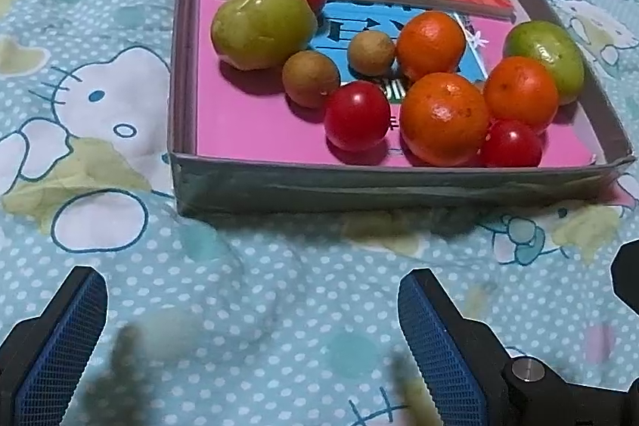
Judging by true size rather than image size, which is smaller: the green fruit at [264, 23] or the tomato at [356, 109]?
tomato
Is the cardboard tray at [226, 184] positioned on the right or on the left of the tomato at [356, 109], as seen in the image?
left
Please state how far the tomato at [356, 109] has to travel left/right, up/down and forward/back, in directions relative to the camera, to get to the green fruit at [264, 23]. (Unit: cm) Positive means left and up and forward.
[3.6, 3.7, 1.1]
